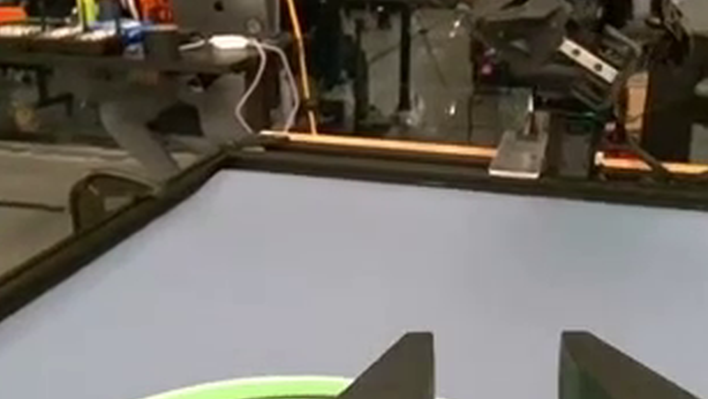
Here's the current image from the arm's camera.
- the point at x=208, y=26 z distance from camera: 199 cm
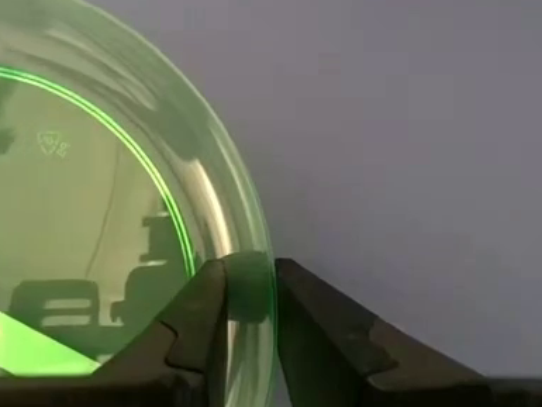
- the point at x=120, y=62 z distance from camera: 11 cm
